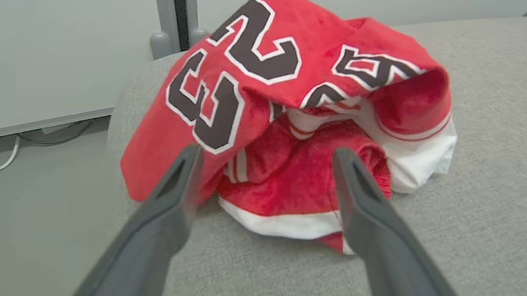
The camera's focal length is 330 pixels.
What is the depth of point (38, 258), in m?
0.55
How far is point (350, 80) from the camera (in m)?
0.15
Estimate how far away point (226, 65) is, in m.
0.17
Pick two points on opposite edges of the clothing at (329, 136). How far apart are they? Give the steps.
Physical size ≈ 18.0 cm
Edges: (167, 78), (432, 173)
Size in pixels = √((432 - 167)² + (173 - 78)²) = 282 px
